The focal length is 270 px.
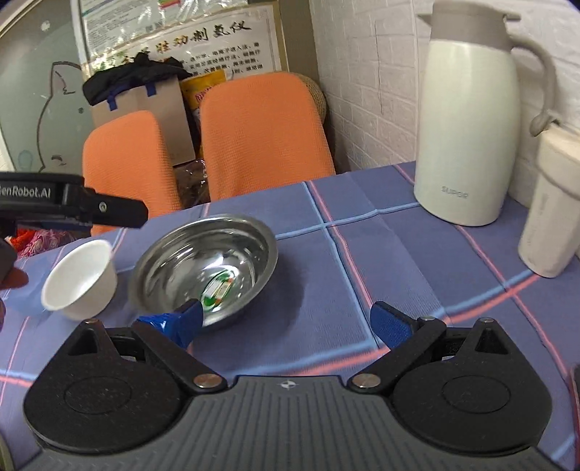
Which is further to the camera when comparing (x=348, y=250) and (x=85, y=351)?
(x=348, y=250)

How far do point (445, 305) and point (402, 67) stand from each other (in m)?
0.51

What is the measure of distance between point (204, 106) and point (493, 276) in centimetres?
78.2

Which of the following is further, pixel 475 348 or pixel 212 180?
pixel 212 180

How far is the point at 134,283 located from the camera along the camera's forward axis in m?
0.20

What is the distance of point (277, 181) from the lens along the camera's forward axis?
78.9 cm

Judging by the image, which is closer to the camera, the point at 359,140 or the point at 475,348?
the point at 475,348

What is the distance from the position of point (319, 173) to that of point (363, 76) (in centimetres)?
32.2

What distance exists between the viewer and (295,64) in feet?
3.35

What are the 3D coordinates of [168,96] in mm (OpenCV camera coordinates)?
(-463, -530, 850)

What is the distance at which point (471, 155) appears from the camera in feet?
0.75

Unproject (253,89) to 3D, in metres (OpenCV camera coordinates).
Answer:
(-0.109, -0.429, 0.702)

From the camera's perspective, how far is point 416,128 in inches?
19.42

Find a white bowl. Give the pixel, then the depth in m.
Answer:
(80, 279), 0.264 m

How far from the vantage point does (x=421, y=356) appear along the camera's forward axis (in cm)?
6.6

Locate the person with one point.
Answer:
(14,279)

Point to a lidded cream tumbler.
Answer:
[551, 210]

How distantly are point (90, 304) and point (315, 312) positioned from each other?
0.749 feet

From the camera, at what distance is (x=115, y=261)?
0.976 feet

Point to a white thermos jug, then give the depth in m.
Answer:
(471, 126), 0.215 m

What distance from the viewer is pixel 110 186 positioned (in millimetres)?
698
